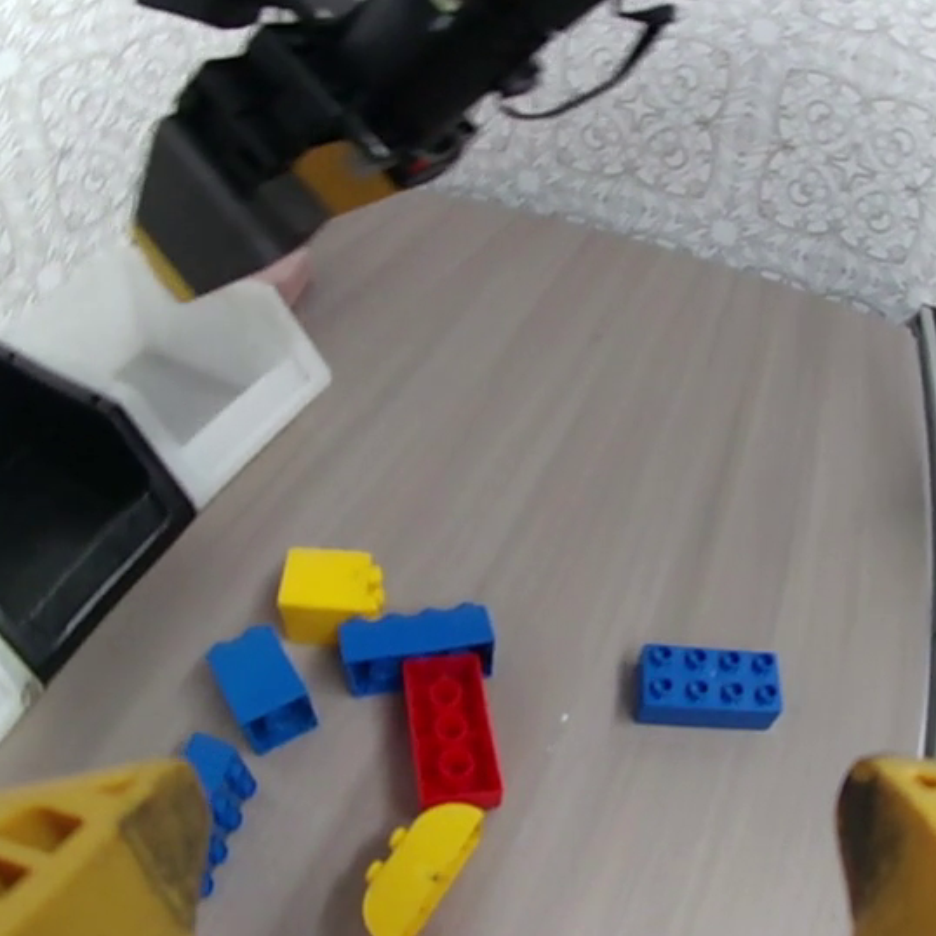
With the gripper as reference, the blue lego located at (688,688) sits to the right.
Relative to the jaws, the side-to-side position of the black container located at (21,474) is 30 cm to the left.
The separation between the fingertips and the blue brick located at (258,679) measures 21 cm.
Measured along the approach axis, the fingertips are short of the blue lego located at (688,688) by 16 cm.
